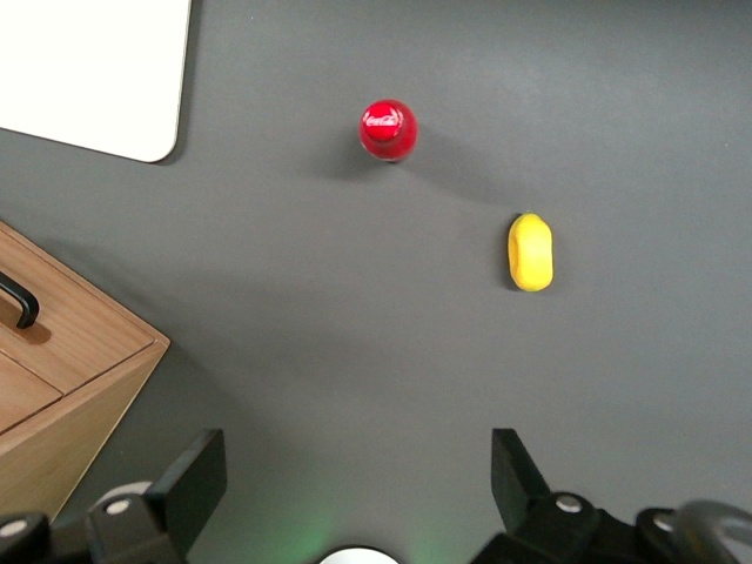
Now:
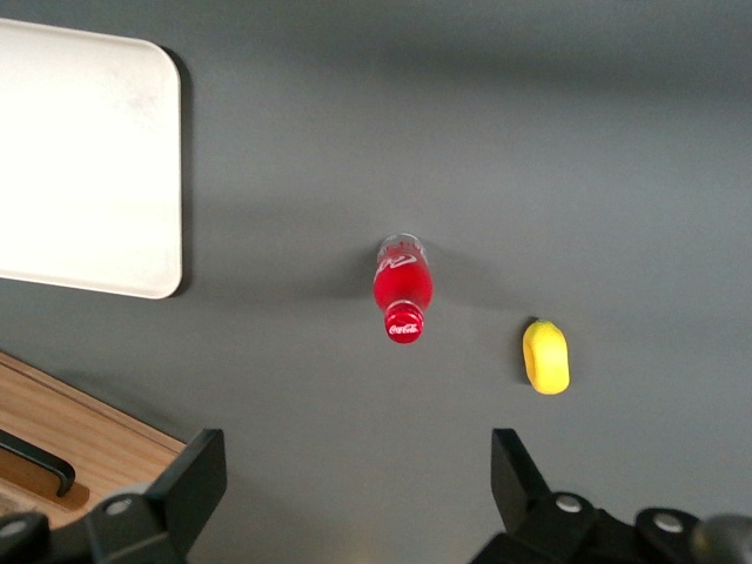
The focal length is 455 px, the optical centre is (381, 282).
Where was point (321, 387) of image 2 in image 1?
[300, 275]
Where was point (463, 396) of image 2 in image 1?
[443, 298]
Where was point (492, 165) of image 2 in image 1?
[486, 50]
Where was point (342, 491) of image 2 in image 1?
[311, 398]
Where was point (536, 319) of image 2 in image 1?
[522, 213]
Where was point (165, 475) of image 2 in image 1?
on the gripper
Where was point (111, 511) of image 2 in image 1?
on the gripper
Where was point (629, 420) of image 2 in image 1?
[612, 340]
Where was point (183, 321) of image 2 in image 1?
[171, 192]
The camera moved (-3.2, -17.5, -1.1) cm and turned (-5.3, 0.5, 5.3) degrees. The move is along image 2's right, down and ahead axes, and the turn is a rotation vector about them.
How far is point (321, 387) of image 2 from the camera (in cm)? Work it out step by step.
Same point in image 1: (300, 275)
Lens distortion: small
Corrected for the turn = (300, 275) rotated by (5.3, -0.5, -5.3) degrees = (293, 241)
Disparity in y = 241 - 387 = -146 px
Pixels from centre = 241 - 282 = -41 px
Depth = (focal length × move down - pixels from centre × move ahead) / disparity = (455 × (-17.5) - (-41) × (-1.1)) / (-146) = (-7962.5 - 45.1) / (-146) = -8007.6 / (-146) = 54.8 cm
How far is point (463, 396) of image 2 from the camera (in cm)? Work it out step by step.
Same point in image 1: (443, 298)
Lens distortion: small
Corrected for the turn = (443, 298) rotated by (5.3, -0.5, -5.3) degrees = (438, 250)
Disparity in y = 250 - 396 = -146 px
Pixels from centre = 250 - 282 = -32 px
Depth = (focal length × move down - pixels from centre × move ahead) / disparity = (455 × (-17.5) - (-32) × (-1.1)) / (-146) = (-7962.5 - 35.2) / (-146) = -7997.7 / (-146) = 54.8 cm
